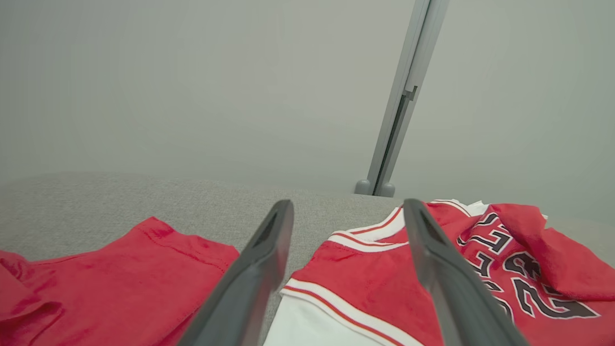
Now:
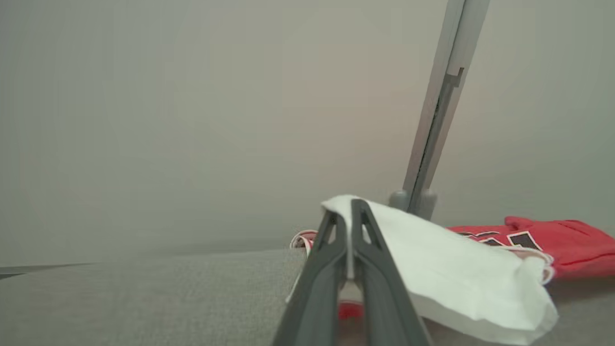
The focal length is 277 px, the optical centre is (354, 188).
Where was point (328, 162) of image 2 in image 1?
[310, 149]
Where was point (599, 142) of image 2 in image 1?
[537, 164]
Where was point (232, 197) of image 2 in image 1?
[230, 167]
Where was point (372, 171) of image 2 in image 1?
[345, 162]
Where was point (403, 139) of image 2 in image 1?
[371, 139]
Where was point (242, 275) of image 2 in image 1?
[232, 186]
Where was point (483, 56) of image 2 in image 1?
[435, 81]
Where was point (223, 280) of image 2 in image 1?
[220, 186]
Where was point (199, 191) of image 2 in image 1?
[205, 159]
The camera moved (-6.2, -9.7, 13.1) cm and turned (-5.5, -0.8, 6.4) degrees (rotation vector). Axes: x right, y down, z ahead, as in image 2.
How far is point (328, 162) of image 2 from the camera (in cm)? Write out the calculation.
Same point in image 1: (310, 149)
Lens distortion: small
Without the rotation = (310, 149) rotated by (5.5, 0.8, -6.4) degrees = (308, 127)
Shift in y = 127 - 162 = -35 px
Pixels from centre = 127 - 188 = -61 px
Depth = (focal length × move down - pixels from centre × move ahead) / shift = (277 × (-9.7) - (-61) × 13.1) / (-35) = (-2686.9 - (-799.1)) / (-35) = -1887.8 / (-35) = 53.9 cm
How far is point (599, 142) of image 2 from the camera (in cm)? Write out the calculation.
Same point in image 1: (537, 164)
Lens distortion: too large to triangulate
Depth by eye ≈ 65.4 cm
